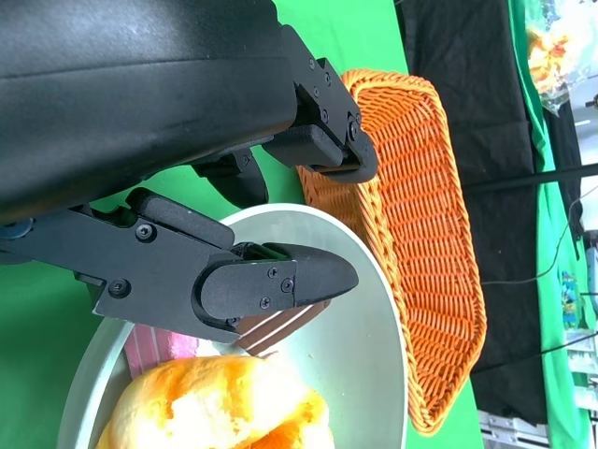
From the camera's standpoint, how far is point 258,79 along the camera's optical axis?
0.293 ft

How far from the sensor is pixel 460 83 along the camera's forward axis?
0.85 m

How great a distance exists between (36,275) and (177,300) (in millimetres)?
141

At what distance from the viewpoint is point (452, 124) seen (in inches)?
34.70

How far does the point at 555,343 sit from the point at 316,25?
34.97 inches

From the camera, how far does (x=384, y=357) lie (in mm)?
265

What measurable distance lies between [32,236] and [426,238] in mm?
409

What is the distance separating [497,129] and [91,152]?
92.3 cm

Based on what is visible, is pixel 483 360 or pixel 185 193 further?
pixel 483 360

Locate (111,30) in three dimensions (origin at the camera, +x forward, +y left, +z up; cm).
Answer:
(6.3, 3.4, 3.4)

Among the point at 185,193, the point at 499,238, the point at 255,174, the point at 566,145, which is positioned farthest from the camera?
the point at 566,145

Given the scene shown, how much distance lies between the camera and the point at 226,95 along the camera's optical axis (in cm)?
8.1

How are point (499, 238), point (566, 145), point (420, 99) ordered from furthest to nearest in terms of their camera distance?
point (566, 145) → point (499, 238) → point (420, 99)

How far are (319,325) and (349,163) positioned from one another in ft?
0.51

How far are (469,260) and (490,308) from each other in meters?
0.60

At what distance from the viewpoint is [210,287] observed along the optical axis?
99 mm

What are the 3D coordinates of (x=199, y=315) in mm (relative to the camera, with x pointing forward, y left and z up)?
(101, 29, -25)

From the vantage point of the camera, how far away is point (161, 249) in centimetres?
9.2

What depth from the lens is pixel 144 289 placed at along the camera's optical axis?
9.0 centimetres

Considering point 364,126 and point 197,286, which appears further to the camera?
point 364,126

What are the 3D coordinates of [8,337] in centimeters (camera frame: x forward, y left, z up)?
(17.6, 14.5, -5.5)

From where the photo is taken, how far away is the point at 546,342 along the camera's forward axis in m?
0.86

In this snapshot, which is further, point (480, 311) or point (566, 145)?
point (566, 145)
